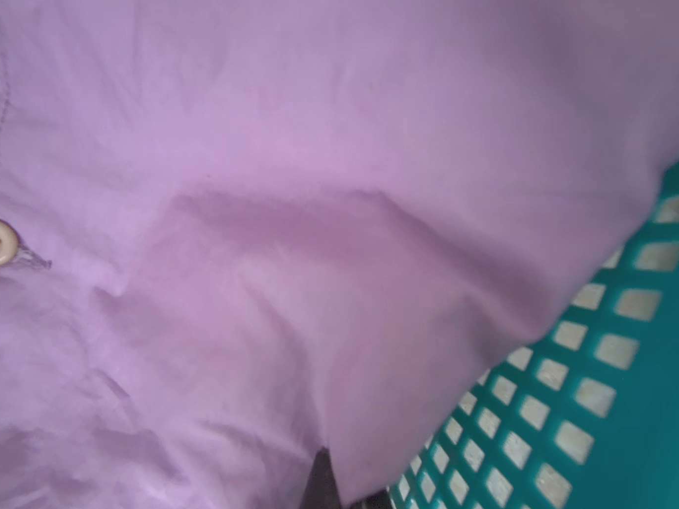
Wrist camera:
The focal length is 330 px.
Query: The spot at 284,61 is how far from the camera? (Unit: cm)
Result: 9.2 cm
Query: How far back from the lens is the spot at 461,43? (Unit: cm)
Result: 9.1 cm
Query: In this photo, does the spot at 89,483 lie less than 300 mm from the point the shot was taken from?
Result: yes
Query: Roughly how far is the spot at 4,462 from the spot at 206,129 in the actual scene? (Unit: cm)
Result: 12.1 cm
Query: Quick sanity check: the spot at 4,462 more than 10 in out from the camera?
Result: no
